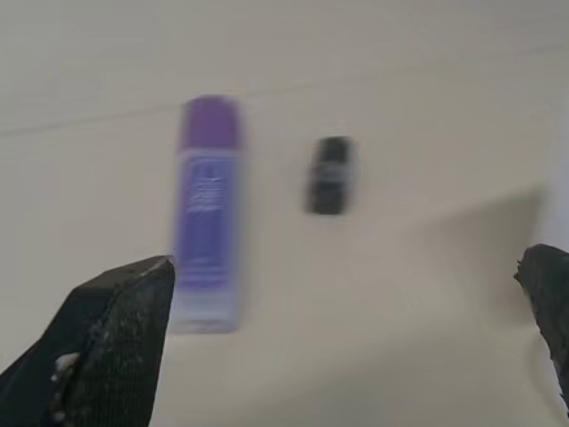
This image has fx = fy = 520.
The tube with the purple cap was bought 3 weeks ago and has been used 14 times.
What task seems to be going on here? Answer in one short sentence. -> A gripper seems to be getting ready to pick up something from the pale surface.
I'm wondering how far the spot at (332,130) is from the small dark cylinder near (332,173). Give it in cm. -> 3.6 centimeters
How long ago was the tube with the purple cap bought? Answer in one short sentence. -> It was bought 3 weeks ago.
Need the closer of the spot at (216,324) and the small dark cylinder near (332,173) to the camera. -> the spot at (216,324)
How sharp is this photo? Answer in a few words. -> Blurry and out of focus
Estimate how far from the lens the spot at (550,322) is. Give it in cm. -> 8.8 centimeters
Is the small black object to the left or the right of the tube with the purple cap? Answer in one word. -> Right
